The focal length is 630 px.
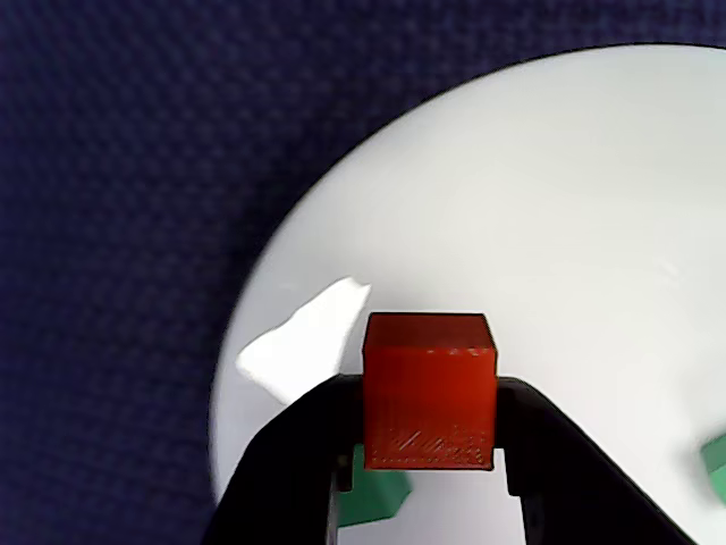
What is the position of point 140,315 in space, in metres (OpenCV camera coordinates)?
(-0.085, 0.015, 0.180)

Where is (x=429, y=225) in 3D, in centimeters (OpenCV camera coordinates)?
(0.5, -1.1, 16.2)

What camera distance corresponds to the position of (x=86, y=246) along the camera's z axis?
0.592 ft

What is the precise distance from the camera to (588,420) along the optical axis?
17.2 cm

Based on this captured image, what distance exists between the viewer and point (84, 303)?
18.2cm

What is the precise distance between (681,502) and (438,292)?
10.2cm

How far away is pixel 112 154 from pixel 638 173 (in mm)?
158

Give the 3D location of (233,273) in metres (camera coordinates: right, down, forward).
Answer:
(-0.052, 0.001, 0.178)

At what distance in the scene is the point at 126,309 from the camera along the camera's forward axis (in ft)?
0.593

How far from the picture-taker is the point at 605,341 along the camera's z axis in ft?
0.547

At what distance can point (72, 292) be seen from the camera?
0.598ft

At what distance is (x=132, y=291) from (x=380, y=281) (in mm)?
81

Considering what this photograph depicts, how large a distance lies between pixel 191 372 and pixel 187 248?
3.8 cm

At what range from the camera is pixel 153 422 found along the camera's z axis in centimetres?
18.3

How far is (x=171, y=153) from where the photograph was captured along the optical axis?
17.5 centimetres

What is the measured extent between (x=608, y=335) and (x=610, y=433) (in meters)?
0.030

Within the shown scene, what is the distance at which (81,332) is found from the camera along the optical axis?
18.3cm
